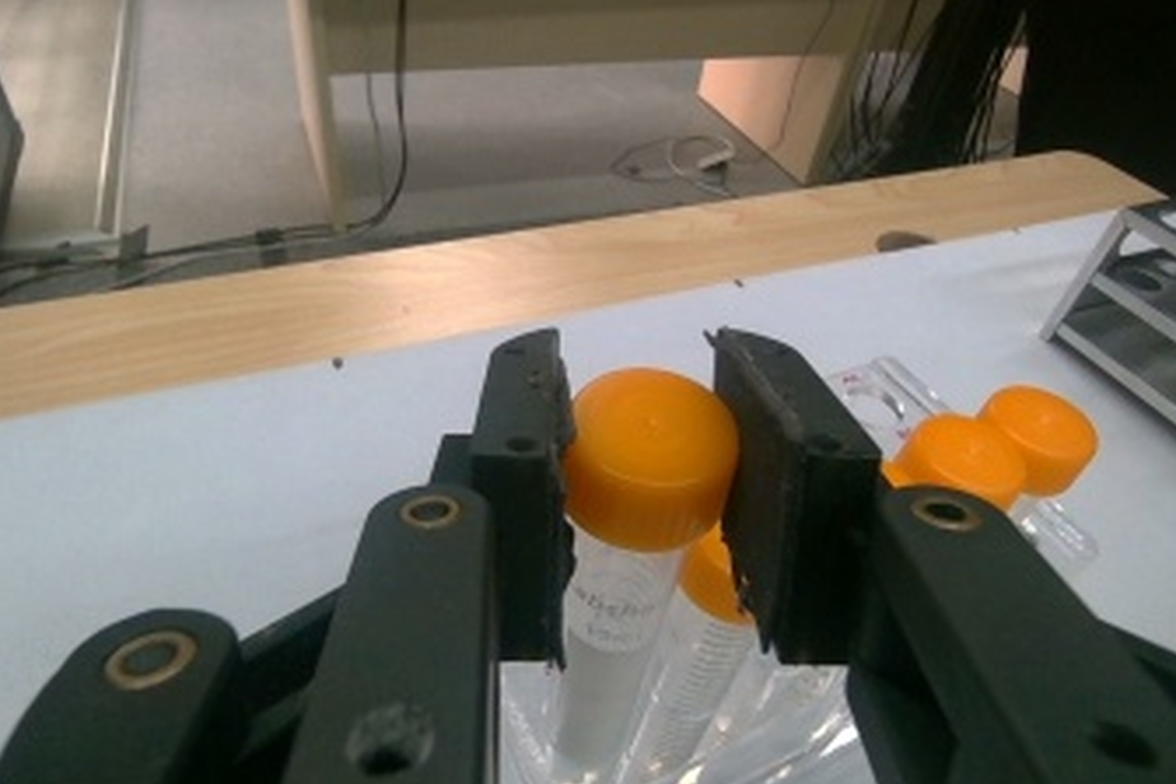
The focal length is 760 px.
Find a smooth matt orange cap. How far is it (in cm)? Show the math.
Pixel: (960, 456)
Edges: (903, 445), (1023, 471)
Apparent span = √((1023 - 903)² + (471 - 445)²) = 123 px
Physical span ≈ 2.1 cm
Depth = focal length × physical span / apparent span = 760 × 2.1 / 123 = 13.0 cm
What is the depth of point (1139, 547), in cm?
28.3
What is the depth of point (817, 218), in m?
0.48
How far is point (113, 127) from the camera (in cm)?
183.6
